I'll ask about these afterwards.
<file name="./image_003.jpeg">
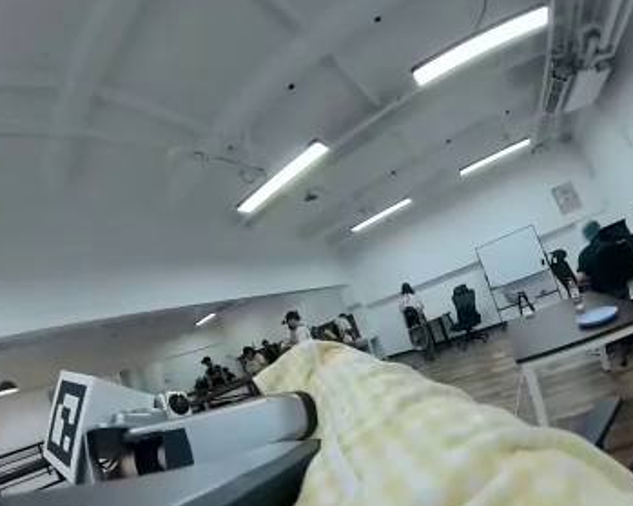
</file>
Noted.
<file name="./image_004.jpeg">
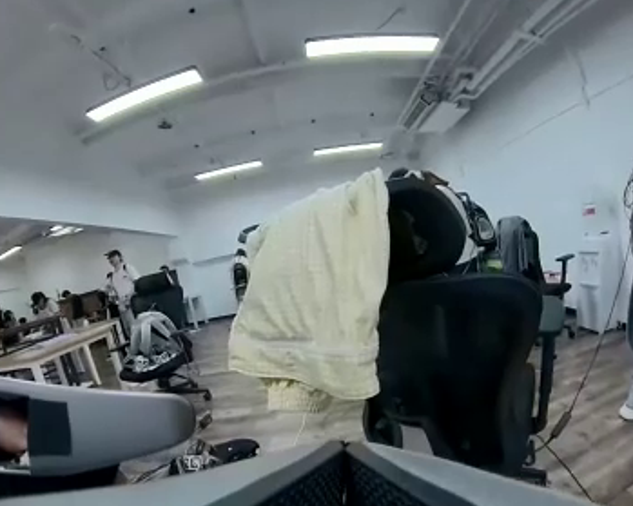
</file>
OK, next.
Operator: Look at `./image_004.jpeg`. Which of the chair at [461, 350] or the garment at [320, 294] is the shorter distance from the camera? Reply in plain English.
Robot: It's the garment.
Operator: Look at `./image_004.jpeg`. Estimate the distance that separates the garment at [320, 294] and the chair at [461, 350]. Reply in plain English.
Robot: Just about 1.0 feet.
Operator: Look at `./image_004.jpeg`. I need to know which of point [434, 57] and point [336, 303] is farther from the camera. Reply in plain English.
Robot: Point [434, 57] lies farther out.
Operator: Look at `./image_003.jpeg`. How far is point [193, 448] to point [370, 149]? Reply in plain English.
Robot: Close to 13.4 feet.
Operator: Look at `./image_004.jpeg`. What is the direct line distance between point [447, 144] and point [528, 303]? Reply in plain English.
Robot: Straight line: 16.3 feet.
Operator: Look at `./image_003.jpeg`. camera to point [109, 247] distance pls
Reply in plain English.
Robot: About 9.4 feet from the camera.
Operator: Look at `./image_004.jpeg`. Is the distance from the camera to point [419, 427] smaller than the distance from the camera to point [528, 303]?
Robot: No
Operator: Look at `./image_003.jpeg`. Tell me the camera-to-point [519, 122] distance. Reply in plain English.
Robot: Point [519, 122] sits about 11.5 feet away.
